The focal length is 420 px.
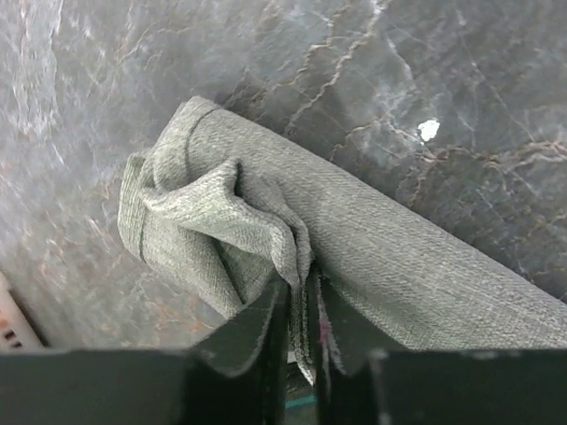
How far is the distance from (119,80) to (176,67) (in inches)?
1.40

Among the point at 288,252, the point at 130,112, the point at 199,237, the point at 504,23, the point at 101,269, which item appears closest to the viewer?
the point at 504,23

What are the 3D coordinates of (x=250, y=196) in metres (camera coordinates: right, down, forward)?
(-0.010, -0.005, 0.128)

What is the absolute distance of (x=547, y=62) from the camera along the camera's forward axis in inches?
3.78

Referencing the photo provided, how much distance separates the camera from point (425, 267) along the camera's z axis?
111 millimetres

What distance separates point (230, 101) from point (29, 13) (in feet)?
0.39

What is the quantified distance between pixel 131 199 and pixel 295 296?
77mm

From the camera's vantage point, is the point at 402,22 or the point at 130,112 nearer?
the point at 402,22

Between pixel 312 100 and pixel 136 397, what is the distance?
11.2cm

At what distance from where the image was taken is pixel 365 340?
82 millimetres

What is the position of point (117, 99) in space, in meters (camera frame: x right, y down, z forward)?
(-0.072, -0.049, 0.187)

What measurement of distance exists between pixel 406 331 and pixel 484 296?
2.6cm

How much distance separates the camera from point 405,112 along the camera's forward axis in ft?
0.39

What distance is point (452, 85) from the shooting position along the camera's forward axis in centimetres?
11.0

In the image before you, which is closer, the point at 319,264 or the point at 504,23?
the point at 504,23

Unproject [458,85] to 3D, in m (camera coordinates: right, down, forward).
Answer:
(0.046, -0.033, 0.109)

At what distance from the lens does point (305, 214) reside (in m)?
0.12

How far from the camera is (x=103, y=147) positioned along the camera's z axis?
207 mm

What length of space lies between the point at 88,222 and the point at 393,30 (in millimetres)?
198

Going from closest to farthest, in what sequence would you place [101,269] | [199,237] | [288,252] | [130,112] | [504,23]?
1. [504,23]
2. [288,252]
3. [199,237]
4. [130,112]
5. [101,269]

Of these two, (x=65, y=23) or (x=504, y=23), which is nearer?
(x=504, y=23)

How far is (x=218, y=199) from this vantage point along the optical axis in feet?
0.41

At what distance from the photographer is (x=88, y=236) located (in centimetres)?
24.9
